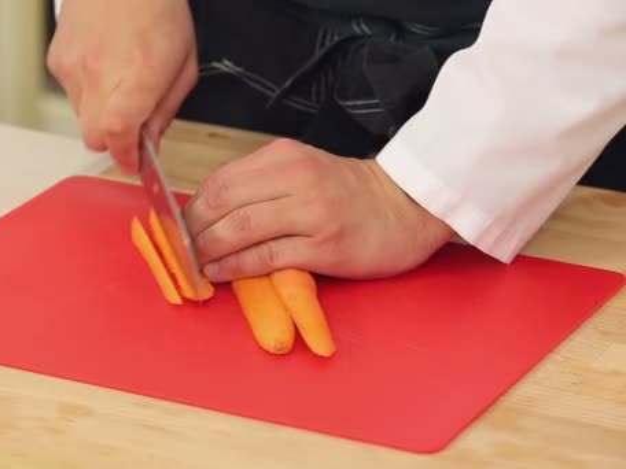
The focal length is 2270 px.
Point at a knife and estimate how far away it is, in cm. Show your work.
Pixel: (166, 209)
Edges: (140, 130), (195, 287)
Apparent size = sqrt((195 - 140)**2 + (287 - 130)**2) = 166 px
Physical size ~ 10.3 cm
Depth = focal length * physical size / apparent size = 2270 * 10.3 / 166 = 140.8 cm
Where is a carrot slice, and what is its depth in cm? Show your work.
Pixel: (176, 266)
Edges: (148, 217), (202, 299)
Apparent size = sqrt((202 - 148)**2 + (299 - 217)**2) = 98 px
Physical size ~ 5.9 cm
Depth = focal length * physical size / apparent size = 2270 * 5.9 / 98 = 136.7 cm
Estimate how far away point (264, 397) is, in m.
1.245
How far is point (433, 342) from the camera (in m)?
1.311
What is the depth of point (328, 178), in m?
1.378
